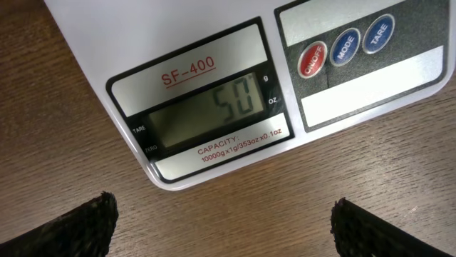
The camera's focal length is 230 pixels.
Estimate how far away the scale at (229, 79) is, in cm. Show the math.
Real size ≈ 15.0 cm
Edges: (97, 95), (430, 95)
Apparent size = 430 − 97 = 333 px
Depth = focal length × real size / apparent size = 230 × 15.0 / 333 = 10.4 cm
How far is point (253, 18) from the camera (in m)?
0.09
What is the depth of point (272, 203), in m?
0.14
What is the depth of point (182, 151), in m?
0.11
